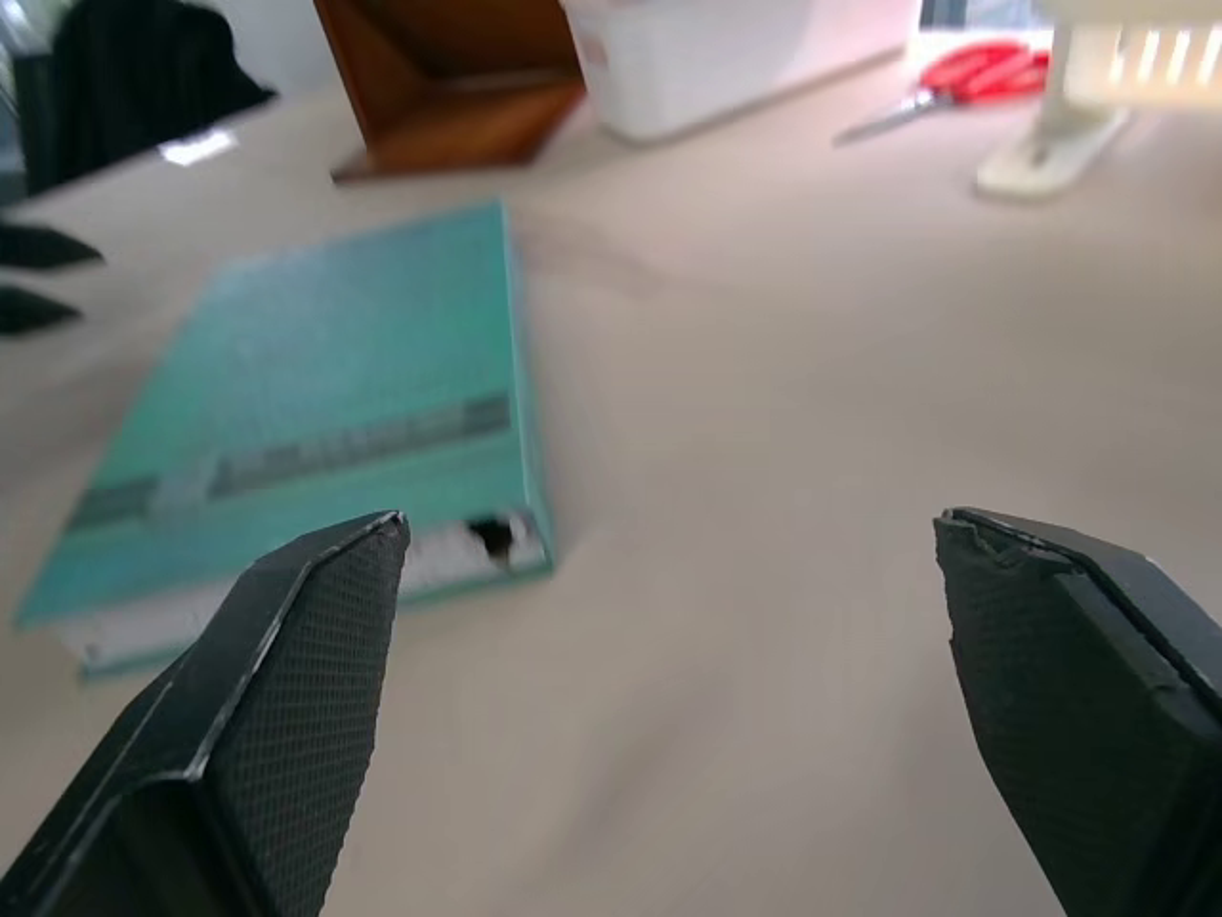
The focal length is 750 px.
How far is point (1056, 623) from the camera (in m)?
0.07
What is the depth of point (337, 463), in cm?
24.1
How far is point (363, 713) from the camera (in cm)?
8.3
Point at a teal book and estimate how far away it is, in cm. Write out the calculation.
Position in the image: (308, 402)
Endpoints: (84, 491), (528, 385)
Size in pixels = √((528 - 84)² + (491 - 385)²) = 456 px
True size ≈ 15.3 cm
Depth = focal length · true size / size in pixels = 750 · 15.3 / 456 = 25.2 cm
